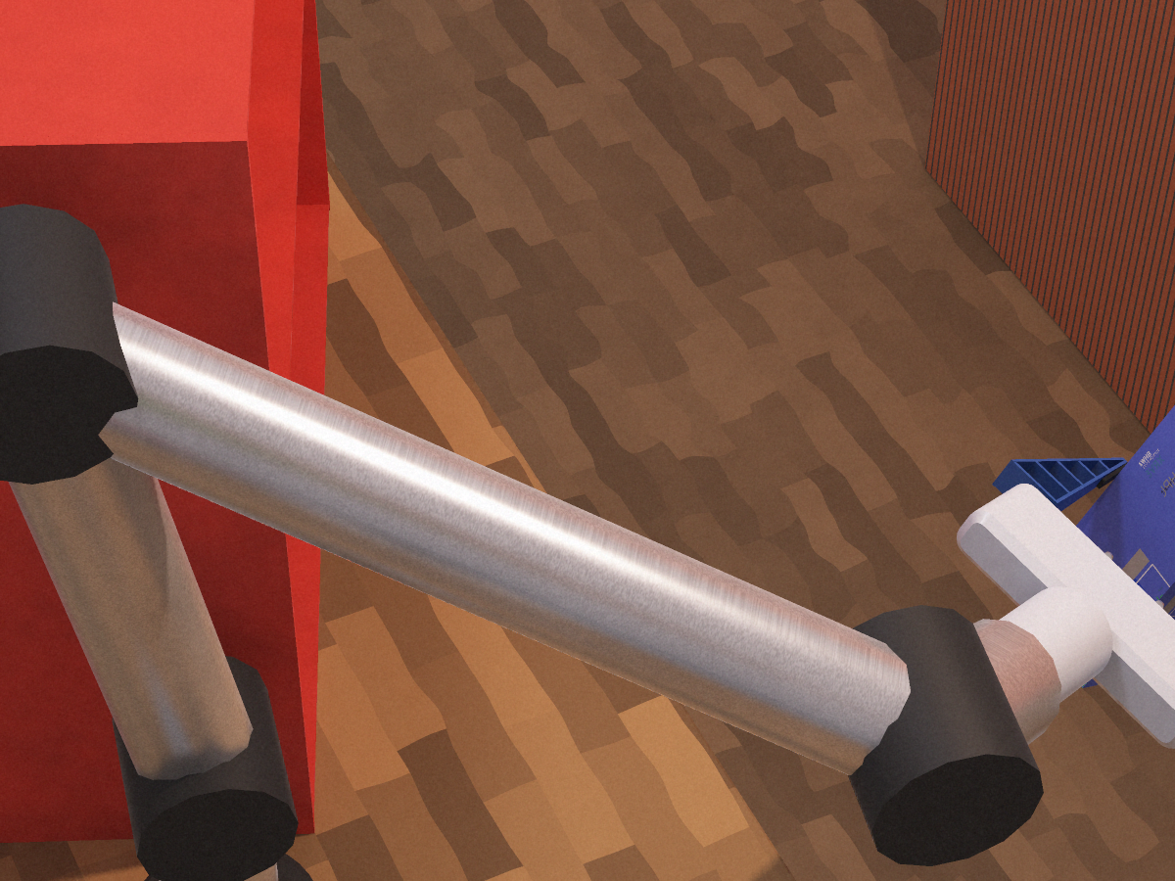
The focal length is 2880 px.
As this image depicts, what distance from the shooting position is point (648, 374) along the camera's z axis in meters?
3.039

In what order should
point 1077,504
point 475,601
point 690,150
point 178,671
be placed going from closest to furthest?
point 475,601
point 178,671
point 1077,504
point 690,150

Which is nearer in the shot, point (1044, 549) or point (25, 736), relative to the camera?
point (1044, 549)

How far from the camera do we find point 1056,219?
9.917ft

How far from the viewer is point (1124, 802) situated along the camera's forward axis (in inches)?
104.98

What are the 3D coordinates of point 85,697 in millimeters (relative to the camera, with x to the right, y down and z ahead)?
(-258, 132, 1478)

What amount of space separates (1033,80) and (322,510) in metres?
1.927

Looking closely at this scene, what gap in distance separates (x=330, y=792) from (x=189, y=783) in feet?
0.813

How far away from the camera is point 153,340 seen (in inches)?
45.82

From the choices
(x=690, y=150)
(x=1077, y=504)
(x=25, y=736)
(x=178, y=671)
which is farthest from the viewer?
(x=690, y=150)

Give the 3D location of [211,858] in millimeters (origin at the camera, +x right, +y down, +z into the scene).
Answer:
(-181, 202, 1386)

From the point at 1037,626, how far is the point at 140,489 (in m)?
0.412

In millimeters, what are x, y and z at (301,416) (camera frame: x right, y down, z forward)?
(-117, -10, 1174)

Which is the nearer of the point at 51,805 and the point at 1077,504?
the point at 51,805

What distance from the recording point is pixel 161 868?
1381 mm

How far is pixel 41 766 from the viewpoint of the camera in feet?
4.985

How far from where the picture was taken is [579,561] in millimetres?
1197

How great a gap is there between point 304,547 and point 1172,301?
138.8 cm

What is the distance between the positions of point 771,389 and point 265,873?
164.3 centimetres

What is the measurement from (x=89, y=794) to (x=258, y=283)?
0.392 metres

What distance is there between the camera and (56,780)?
5.015 ft

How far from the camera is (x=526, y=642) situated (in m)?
1.668
